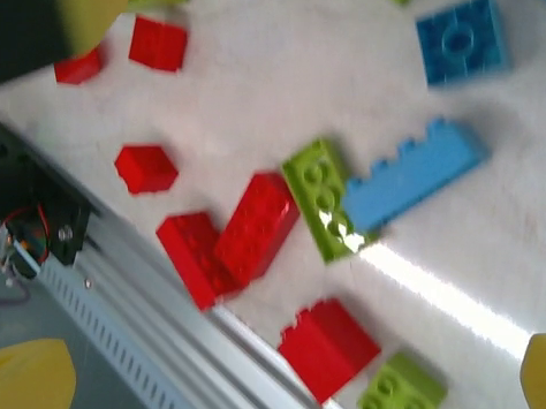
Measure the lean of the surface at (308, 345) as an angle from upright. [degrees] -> 89°
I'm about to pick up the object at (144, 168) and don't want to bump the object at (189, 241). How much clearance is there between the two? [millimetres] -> 31 millimeters
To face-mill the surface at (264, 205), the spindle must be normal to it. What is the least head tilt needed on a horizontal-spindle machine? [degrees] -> 89°
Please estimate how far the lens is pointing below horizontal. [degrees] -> 52°
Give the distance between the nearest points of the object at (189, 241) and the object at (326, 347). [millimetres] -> 49 millimeters
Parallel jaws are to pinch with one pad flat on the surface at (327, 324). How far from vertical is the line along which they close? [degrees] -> 88°
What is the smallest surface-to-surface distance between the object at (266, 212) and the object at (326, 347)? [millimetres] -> 39 millimeters
